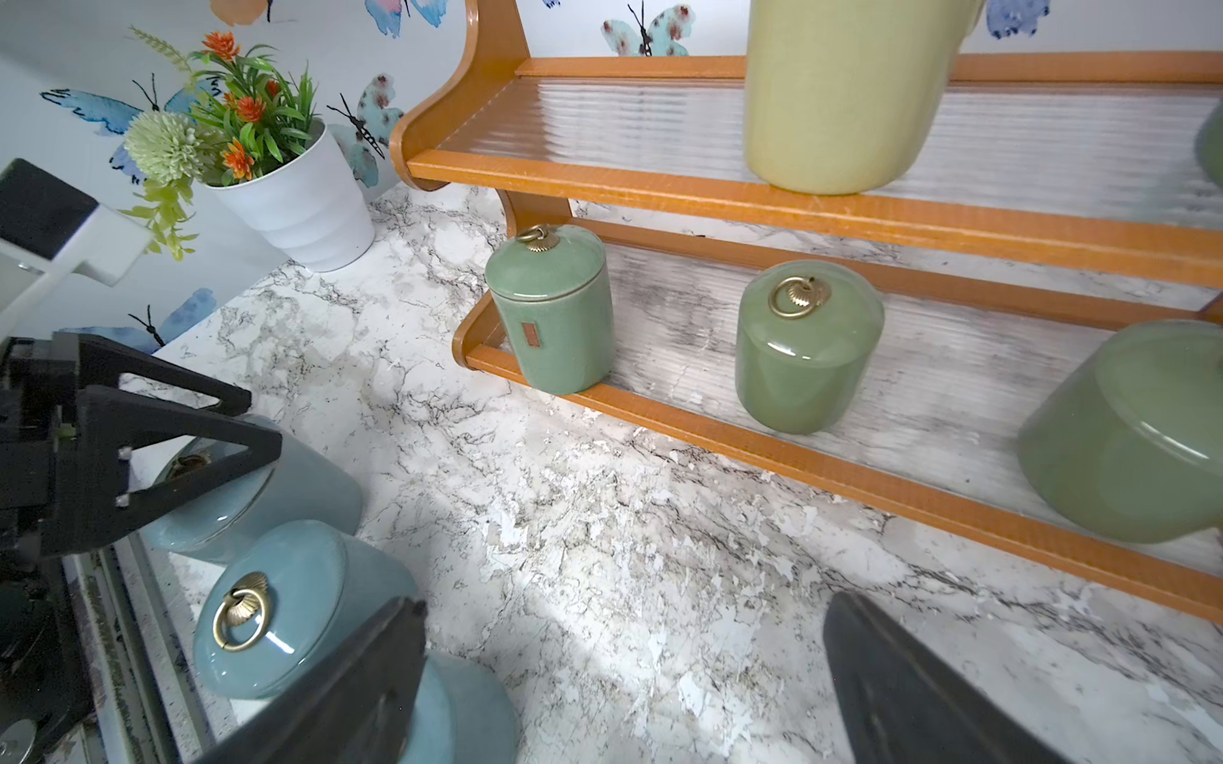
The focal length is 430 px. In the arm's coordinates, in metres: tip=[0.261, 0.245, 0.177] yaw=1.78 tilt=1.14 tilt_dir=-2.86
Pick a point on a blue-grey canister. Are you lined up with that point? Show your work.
Blue-grey canister: at (299, 486)
Going straight down, the gripper lands at: (666, 694)
Error right in the picture ≈ -0.214 m
Error up in the picture ≈ 0.094 m
Picture right, in the arm's axes = (cos(yaw), sin(yaw)) = (cos(1.78), sin(1.78)) = (-0.208, 0.978)
Picture up, in the arm's axes = (-sin(yaw), cos(yaw)) = (-0.978, -0.208)
Move = error right × picture right + error up × picture up = -0.214 × (-0.208, 0.978) + 0.094 × (-0.978, -0.208) = (-0.047, -0.229) m
New position = tip + move = (0.261, 0.245) + (-0.047, -0.229) = (0.214, 0.016) m
Length of the move = √((-0.047)² + (-0.229)²) = 0.234 m
Lined up (within 0.02 m)? 0.234 ≥ 0.02, so no
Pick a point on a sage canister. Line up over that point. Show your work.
Sage canister: at (851, 65)
Going straight down, the gripper lands at: (666, 694)
Error right in the picture ≈ 0.088 m
Error up in the picture ≈ 0.152 m
Picture right, in the arm's axes = (cos(yaw), sin(yaw)) = (cos(1.78), sin(1.78)) = (-0.208, 0.978)
Picture up, in the arm's axes = (-sin(yaw), cos(yaw)) = (-0.978, -0.208)
Move = error right × picture right + error up × picture up = 0.088 × (-0.208, 0.978) + 0.152 × (-0.978, -0.208) = (-0.167, 0.054) m
New position = tip + move = (0.261, 0.245) + (-0.167, 0.054) = (0.094, 0.299) m
Length of the move = √((-0.167)² + 0.054²) = 0.176 m
Already lined up (within 0.02 m)? 0.176 ≥ 0.02, so no
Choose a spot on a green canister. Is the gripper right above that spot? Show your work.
Green canister: at (809, 306)
Going straight down, the gripper lands at: (666, 694)
Error right in the picture ≈ 0.090 m
Error up in the picture ≈ 0.146 m
Picture right, in the arm's axes = (cos(yaw), sin(yaw)) = (cos(1.78), sin(1.78)) = (-0.208, 0.978)
Picture up, in the arm's axes = (-sin(yaw), cos(yaw)) = (-0.978, -0.208)
Move = error right × picture right + error up × picture up = 0.090 × (-0.208, 0.978) + 0.146 × (-0.978, -0.208) = (-0.162, 0.058) m
New position = tip + move = (0.261, 0.245) + (-0.162, 0.058) = (0.099, 0.303) m
Length of the move = √((-0.162)² + 0.058²) = 0.172 m
Lined up (within 0.02 m)? 0.172 ≥ 0.02, so no
